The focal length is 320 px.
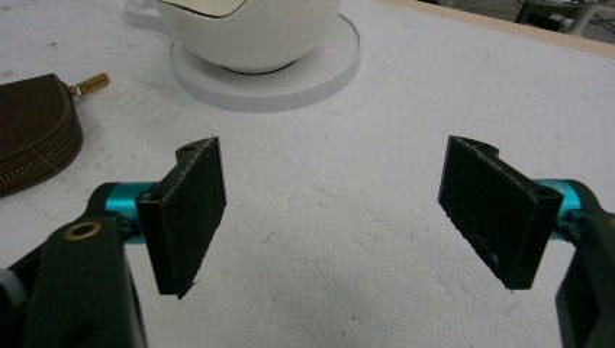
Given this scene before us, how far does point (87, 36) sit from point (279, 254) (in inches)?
11.94

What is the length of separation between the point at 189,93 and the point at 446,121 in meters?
0.20

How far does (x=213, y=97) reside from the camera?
0.779ft

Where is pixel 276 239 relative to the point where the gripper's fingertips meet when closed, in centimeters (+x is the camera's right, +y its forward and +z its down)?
(-2.5, 5.8, 2.9)

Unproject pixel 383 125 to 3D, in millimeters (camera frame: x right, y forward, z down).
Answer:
(56, 229, -35)

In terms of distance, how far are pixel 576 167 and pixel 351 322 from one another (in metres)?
0.18

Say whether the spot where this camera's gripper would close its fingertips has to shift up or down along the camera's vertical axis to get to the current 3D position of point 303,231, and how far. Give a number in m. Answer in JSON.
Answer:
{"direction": "down", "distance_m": 0.025}

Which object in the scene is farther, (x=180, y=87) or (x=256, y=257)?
(x=180, y=87)

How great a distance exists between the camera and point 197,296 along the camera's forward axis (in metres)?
0.15

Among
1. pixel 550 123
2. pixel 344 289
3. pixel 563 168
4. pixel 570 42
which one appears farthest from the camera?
pixel 570 42

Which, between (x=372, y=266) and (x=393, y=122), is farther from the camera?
(x=393, y=122)

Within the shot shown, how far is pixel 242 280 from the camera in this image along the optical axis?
0.513 ft

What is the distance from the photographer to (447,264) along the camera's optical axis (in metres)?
0.16

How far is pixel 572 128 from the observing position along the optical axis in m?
0.23

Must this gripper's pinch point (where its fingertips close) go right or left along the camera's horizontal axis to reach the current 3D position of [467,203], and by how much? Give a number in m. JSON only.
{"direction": "right", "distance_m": 0.041}

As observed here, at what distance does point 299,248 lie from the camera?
167 millimetres

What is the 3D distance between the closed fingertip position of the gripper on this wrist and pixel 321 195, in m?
0.08

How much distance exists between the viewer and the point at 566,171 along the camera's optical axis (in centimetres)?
20.2

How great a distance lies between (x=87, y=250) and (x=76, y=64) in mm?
291

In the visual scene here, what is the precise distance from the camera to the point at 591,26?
1.56 meters

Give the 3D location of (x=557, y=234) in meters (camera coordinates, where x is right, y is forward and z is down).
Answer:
(0.062, 0.078, 0.015)

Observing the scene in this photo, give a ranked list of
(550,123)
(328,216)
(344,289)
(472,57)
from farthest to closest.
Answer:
(472,57) > (550,123) > (328,216) > (344,289)

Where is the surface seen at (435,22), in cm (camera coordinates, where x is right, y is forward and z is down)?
(13.5, 32.7, -15.8)

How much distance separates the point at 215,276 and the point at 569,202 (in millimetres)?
144

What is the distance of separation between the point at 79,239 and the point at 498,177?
100 millimetres

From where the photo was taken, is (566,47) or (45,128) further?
(566,47)

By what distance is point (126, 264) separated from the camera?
60 mm
